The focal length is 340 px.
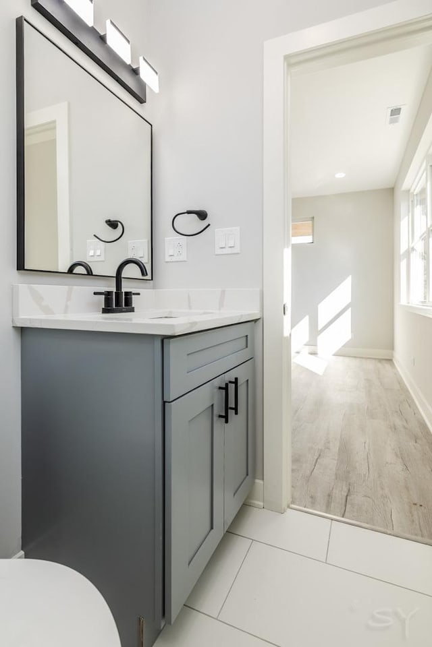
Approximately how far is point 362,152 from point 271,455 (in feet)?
12.5

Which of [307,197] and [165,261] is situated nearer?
[165,261]

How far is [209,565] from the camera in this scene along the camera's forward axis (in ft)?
4.03

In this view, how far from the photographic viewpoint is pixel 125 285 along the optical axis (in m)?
1.63

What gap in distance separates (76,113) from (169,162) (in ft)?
1.64

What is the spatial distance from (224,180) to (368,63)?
1807 millimetres

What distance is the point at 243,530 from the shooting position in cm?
141

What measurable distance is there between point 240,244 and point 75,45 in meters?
1.01

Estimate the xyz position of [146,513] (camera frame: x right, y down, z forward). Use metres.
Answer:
(-0.18, 0.50, 0.89)

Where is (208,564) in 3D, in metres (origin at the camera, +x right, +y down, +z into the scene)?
(-0.03, 0.89, 1.24)

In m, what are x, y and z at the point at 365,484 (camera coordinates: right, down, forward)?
(0.78, 0.84, 1.76)

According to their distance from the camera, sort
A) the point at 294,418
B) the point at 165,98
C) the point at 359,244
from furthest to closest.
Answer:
the point at 359,244 → the point at 294,418 → the point at 165,98

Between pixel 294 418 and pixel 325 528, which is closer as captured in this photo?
pixel 325 528

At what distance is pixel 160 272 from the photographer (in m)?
1.77

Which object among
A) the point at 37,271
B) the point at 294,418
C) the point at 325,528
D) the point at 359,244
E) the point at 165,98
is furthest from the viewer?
the point at 359,244

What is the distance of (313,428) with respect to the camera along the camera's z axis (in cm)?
248

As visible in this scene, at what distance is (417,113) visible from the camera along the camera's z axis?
307 cm

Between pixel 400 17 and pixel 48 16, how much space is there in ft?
4.23

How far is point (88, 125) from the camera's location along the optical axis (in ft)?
4.55

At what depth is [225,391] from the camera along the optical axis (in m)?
1.18

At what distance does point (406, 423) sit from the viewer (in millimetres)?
2604

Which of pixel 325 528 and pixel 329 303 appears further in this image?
pixel 329 303

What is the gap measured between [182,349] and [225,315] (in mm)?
365
